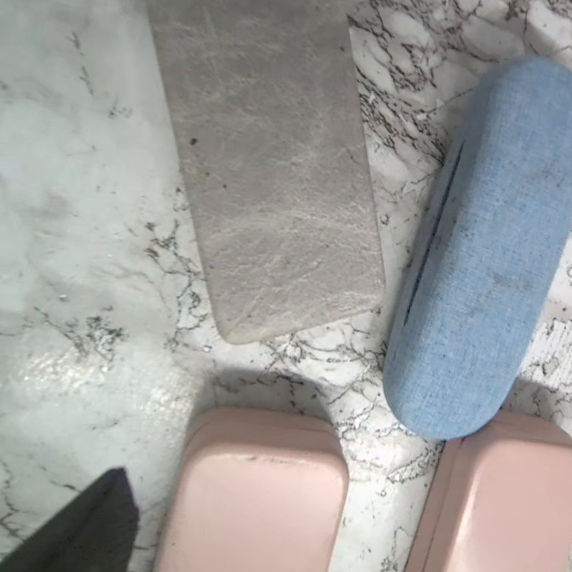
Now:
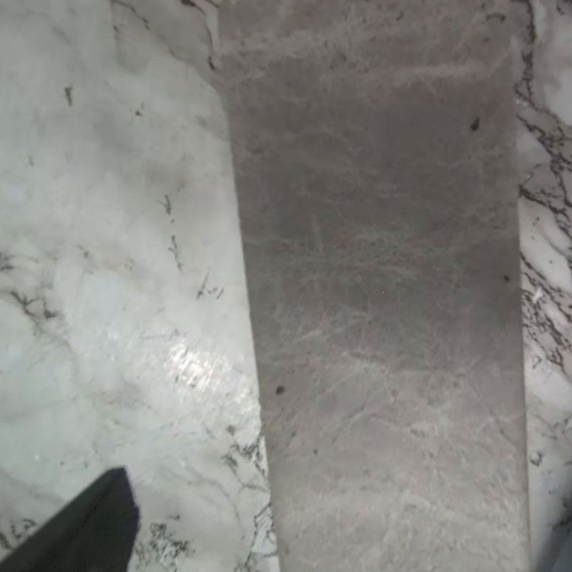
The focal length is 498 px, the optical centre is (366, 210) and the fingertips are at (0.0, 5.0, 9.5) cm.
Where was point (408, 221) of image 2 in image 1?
[273, 10]
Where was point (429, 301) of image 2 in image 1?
[293, 68]
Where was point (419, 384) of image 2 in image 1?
[293, 128]
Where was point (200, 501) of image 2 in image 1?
[129, 291]
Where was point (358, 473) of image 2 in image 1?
[257, 199]
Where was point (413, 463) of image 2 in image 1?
[295, 187]
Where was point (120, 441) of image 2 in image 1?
[51, 248]
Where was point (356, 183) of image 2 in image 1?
out of view
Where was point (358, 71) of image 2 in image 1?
out of view
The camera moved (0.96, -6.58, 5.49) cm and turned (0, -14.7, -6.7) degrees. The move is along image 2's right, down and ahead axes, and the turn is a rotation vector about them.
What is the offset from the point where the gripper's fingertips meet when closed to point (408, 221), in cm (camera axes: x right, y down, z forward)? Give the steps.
Match in image 1: (273, 10)
Lens distortion: small, but non-square pixels can throw off triangulation
Depth: about 11.5 cm
Right of the camera = (x - centre x) * depth / focal length = (408 - 366) * 11.5 / 498 = 1.0 cm
Down from the camera = (y - centre y) * depth / focal length = (221 - 210) * 11.5 / 498 = 0.3 cm
From the fingertips = (right, down, depth) - fingertips = (1.0, 0.3, 11.5) - (0.0, 5.0, 9.5) = (1.0, -4.7, 2.0) cm
Between the fingers? no
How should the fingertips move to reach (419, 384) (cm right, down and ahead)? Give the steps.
Match in image 1: (293, 128)
Lens distortion: small
With the camera's turn undone = (293, 128) rotated by (0, 14.7, 6.7) degrees = (431, 128)
Shift in y = 128 - 384 = -256 px
Pixels from centre = 128 - 210 = -82 px
Depth = (focal length * move down - pixels from centre * move ahead) / shift = (498 * (-6.58) - (-82) * 5.49) / (-256) = (-3276.84 - (-450.18)) / (-256) = -2826.66 / (-256) = 11.0 cm
Right of the camera: about 1.2 cm
Down from the camera: about 3.6 cm
From the fingertips = (right, down, depth) - fingertips = (1.2, 3.6, 11.0) - (0.0, 5.0, 9.5) = (1.2, -1.4, 1.5) cm
Between the fingers? no
